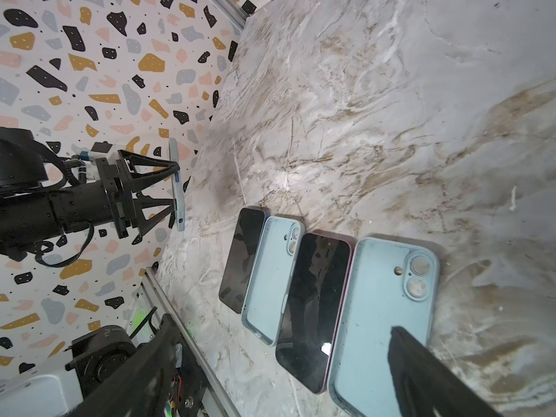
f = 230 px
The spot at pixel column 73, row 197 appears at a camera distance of 12 inches.
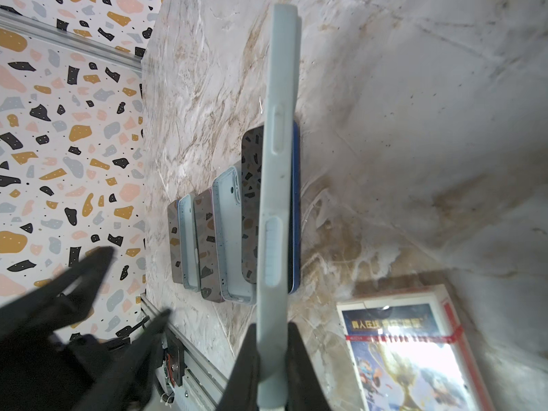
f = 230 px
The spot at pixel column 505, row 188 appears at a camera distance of 4 inches.
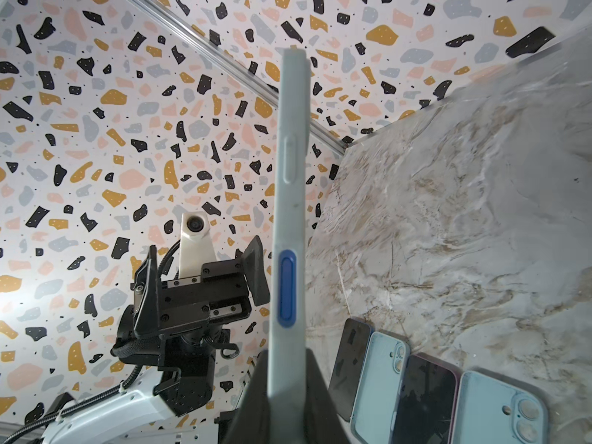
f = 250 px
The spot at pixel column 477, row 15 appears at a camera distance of 17 inches.
